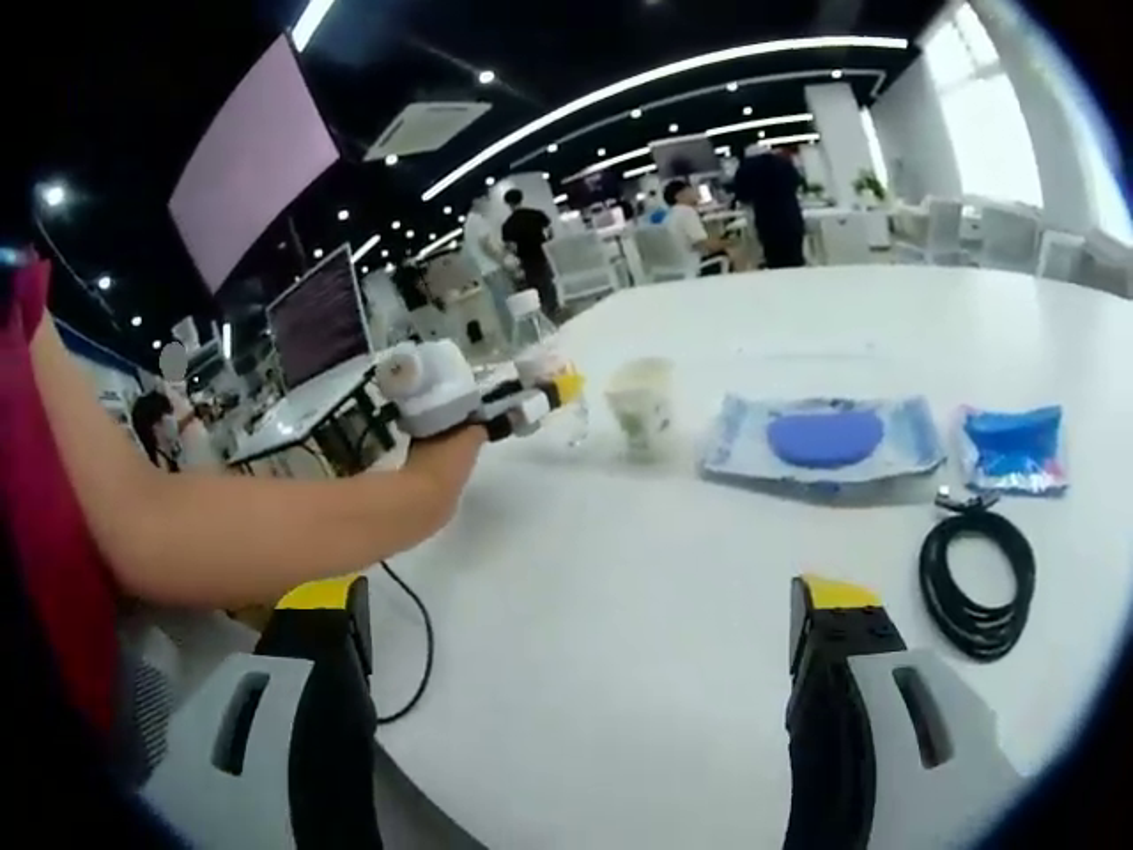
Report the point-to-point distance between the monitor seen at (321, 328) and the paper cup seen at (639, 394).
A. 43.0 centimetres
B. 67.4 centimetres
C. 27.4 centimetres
B. 67.4 centimetres
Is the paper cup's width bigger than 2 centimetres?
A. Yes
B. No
A. Yes
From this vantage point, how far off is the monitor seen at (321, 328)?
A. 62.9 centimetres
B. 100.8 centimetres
A. 62.9 centimetres
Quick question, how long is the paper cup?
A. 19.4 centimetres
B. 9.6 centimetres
B. 9.6 centimetres
